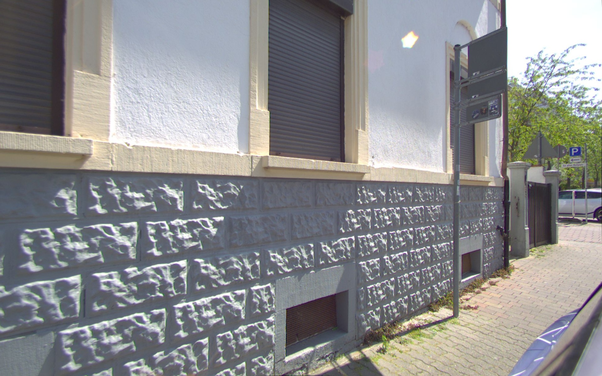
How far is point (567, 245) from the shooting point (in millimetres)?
7641

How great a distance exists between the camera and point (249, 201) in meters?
2.08

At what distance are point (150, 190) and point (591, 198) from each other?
20.2m

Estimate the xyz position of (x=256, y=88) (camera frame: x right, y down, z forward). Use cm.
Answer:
(-29, -65, 221)

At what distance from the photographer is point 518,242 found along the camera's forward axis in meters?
6.52

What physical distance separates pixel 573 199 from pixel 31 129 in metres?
20.7

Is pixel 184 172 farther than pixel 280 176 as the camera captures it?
No

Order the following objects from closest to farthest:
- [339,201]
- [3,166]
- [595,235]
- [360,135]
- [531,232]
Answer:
[3,166] → [339,201] → [360,135] → [531,232] → [595,235]

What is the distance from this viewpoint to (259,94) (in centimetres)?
219

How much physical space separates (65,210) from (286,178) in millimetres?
1353

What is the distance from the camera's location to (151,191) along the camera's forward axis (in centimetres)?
170

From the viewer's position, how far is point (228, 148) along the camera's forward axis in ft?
6.76

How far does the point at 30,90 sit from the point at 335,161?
2.06 metres

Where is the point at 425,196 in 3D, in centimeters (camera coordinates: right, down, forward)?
(150, 14, 365)

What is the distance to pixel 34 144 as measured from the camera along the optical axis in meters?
1.35

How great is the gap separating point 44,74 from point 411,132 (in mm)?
3272

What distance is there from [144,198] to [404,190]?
8.56ft

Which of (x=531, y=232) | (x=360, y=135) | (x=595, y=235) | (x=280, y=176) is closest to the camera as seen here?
(x=280, y=176)

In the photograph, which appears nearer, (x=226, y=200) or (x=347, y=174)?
(x=226, y=200)

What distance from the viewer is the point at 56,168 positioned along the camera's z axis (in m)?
1.44

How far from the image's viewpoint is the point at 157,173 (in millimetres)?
1737

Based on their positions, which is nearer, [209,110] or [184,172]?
[184,172]

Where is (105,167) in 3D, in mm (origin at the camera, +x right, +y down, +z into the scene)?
(-972, -82, 1584)
